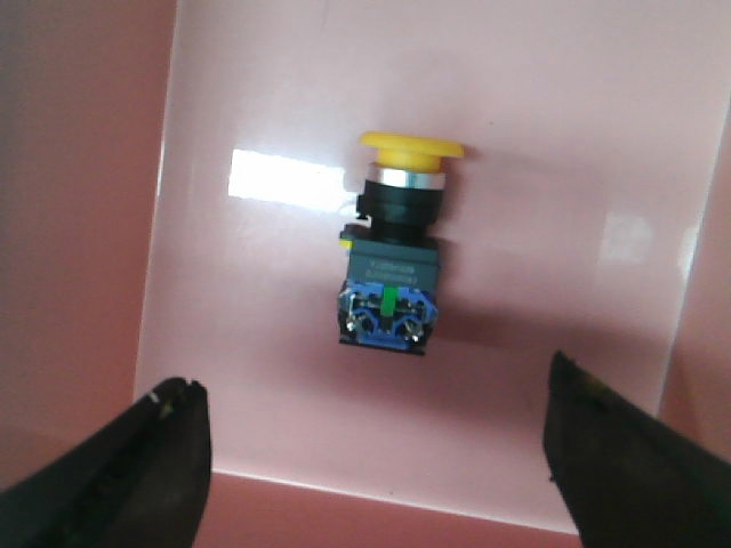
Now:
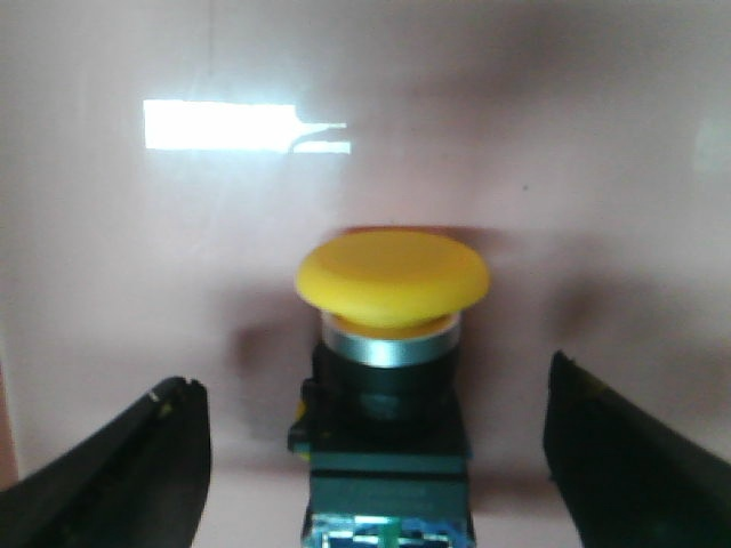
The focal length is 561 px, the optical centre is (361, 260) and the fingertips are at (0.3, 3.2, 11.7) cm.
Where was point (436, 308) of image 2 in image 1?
[434, 151]
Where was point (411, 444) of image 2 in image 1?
[409, 242]
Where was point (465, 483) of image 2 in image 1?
[437, 267]
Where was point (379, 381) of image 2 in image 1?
[396, 196]
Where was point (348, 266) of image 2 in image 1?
[387, 130]
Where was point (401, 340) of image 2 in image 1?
[412, 172]
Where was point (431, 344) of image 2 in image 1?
[427, 180]
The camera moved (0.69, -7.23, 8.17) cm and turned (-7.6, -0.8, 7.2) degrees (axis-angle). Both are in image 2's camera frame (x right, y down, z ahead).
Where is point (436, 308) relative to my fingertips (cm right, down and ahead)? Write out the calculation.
Same point in image 1: (434, 151)
Lens distortion: small
Corrected for the turn = (434, 151) rotated by (7.6, 0.8, -7.2) degrees = (425, 62)
Shift in y = 62 - 308 = -246 px
Pixels from centre = 62 - 260 = -198 px
Depth = (focal length · move down - pixels from centre · move ahead) / shift = (561 · (-7.23) - (-198) · 8.17) / (-246) = (-4056.03 - (-1617.66)) / (-246) = -2438.37 / (-246) = 9.9 cm
Right of the camera = (x - centre x) · depth / focal length = (436 - 361) · 9.9 / 561 = 1.3 cm
Down from the camera = (y - centre y) · depth / focal length = (308 - 260) · 9.9 / 561 = 0.8 cm
Offset = (right, down, depth) - fingertips = (1.3, 0.8, 9.9) - (0.3, 3.2, 11.7) = (1.0, -2.4, -1.8) cm
Between the fingers? no
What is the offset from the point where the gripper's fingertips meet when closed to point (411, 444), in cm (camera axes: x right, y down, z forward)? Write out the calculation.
Same point in image 1: (409, 242)
Lens distortion: small
Corrected for the turn = (409, 242) rotated by (7.6, 0.8, -7.2) degrees = (410, 160)
Shift in y = 160 - 444 = -284 px
Pixels from centre = 160 - 260 = -100 px
Depth = (focal length · move down - pixels from centre · move ahead) / shift = (561 · (-7.23) - (-100) · 8.17) / (-284) = (-4056.03 - (-817)) / (-284) = -3239.03 / (-284) = 11.4 cm
Right of the camera = (x - centre x) · depth / focal length = (411 - 361) · 11.4 / 561 = 1.0 cm
Down from the camera = (y - centre y) · depth / focal length = (444 - 260) · 11.4 / 561 = 3.7 cm
Offset = (right, down, depth) - fingertips = (1.0, 3.7, 11.4) - (0.3, 3.2, 11.7) = (0.7, 0.5, -0.3) cm
Between the fingers? yes
